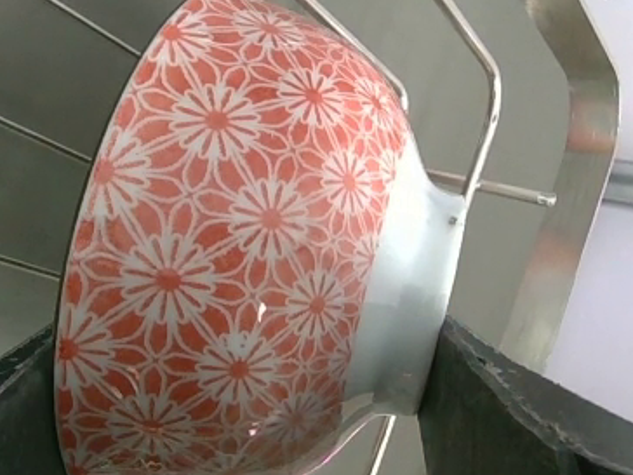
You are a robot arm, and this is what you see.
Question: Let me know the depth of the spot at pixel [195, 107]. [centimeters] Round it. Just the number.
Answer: 10

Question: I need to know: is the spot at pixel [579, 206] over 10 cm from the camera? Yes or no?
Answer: yes

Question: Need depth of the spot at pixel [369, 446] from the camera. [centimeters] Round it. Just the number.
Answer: 35

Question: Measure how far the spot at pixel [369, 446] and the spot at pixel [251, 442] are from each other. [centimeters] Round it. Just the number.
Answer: 26

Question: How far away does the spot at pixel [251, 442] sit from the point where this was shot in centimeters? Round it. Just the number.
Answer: 10

